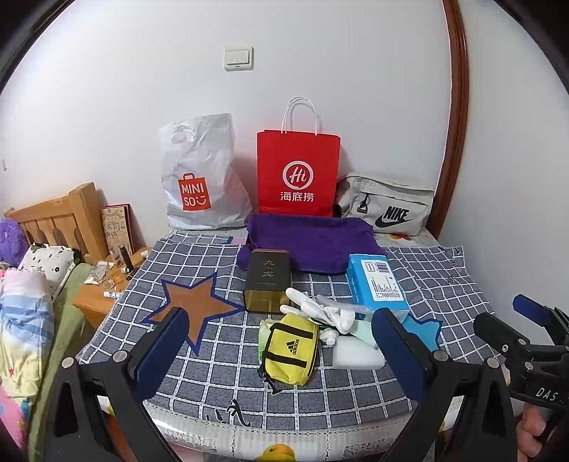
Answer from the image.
If I drew a straight line from the surface at (138, 242) to the green cloth near (363, 331), how long would it be? [mm] Tell me briefly. -> roughly 946 mm
If I drew a straight line from the blue tissue pack near (377, 283) to the checked cloth near (221, 366), how long would it be? [mm] Tell me briefly. -> roughly 308 mm
If I drew a straight line from the white foam block near (357, 354) to the dark tin near (267, 281), how long would it be? [mm] Tell me briefly. -> roughly 191 mm
If I drew a straight line from the purple towel near (309, 242) to the white Miniso bag near (199, 178), how long would it be? [mm] Tell me briefly. -> roughly 327 mm
